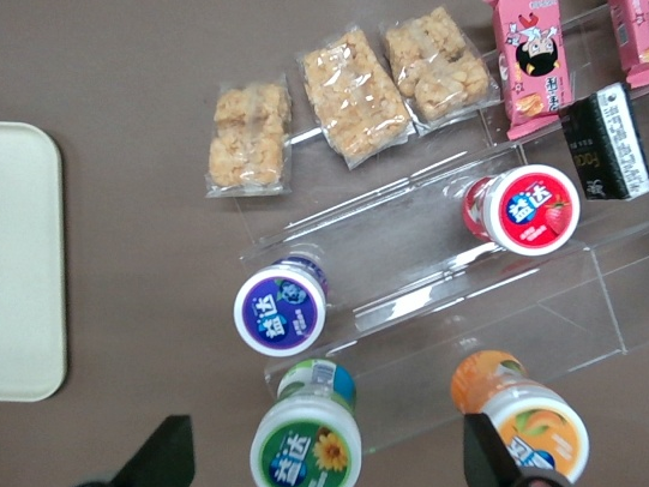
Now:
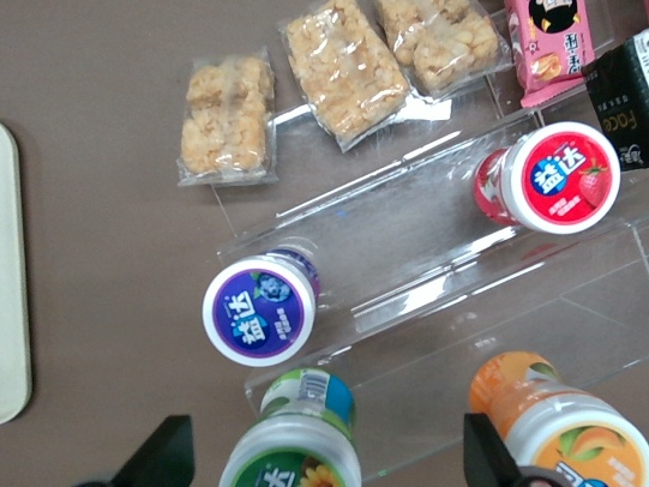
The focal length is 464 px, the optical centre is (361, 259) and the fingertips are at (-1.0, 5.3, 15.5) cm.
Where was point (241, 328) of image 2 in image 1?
[265, 324]
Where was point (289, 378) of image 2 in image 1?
[302, 367]
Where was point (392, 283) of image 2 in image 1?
[390, 289]
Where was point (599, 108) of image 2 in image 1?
[571, 146]
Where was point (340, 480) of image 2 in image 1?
[345, 445]
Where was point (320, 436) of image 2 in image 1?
[330, 412]
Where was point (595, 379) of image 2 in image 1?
[556, 375]
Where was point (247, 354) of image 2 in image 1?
[269, 346]
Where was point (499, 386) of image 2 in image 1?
[475, 378]
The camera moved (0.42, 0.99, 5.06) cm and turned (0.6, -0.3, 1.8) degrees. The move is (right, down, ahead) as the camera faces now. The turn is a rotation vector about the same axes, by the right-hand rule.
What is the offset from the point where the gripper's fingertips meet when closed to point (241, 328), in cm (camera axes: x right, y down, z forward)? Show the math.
Match in image 1: (265, 324)
Lens distortion: small
With the camera's turn undone = (265, 324) rotated by (-0.6, 0.3, -1.8) degrees = (270, 332)
Parallax in x = 270 - 241 = 29 px
Pixels from centre = 270 - 361 = -91 px
Depth = (focal length × move right - pixels from centre × move ahead) / parallax = (464 × 0.42 - (-91) × 5.06) / 29 = (194.88 - (-460.46)) / 29 = 655.34 / 29 = 22.6 cm
Right of the camera = (x - centre x) × depth / focal length = (241 - 361) × 22.6 / 464 = -5.8 cm
Down from the camera = (y - centre y) × depth / focal length = (328 - 259) × 22.6 / 464 = 3.4 cm
From the fingertips = (right, down, depth) - fingertips = (-5.8, 3.4, 22.6) - (-1.0, 5.3, 15.5) = (-4.8, -1.9, 7.1) cm
Would closing now pinch that exact spot? no
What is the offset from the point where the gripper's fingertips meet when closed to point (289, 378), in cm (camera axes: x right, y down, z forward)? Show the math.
Match in image 1: (302, 367)
Lens distortion: small
With the camera's turn undone = (302, 367) rotated by (-0.6, 0.3, -1.8) degrees = (308, 374)
Parallax in x = 308 - 289 = 19 px
Pixels from centre = 308 - 361 = -53 px
Depth = (focal length × move right - pixels from centre × move ahead) / parallax = (464 × 0.42 - (-53) × 5.06) / 19 = (194.88 - (-268.18)) / 19 = 463.06 / 19 = 24.4 cm
Right of the camera = (x - centre x) × depth / focal length = (289 - 361) × 24.4 / 464 = -3.8 cm
Down from the camera = (y - centre y) × depth / focal length = (378 - 259) × 24.4 / 464 = 6.3 cm
From the fingertips = (right, down, depth) - fingertips = (-3.8, 6.3, 24.4) - (-1.0, 5.3, 15.5) = (-2.8, 1.0, 8.9) cm
Would closing now pinch that exact spot? no
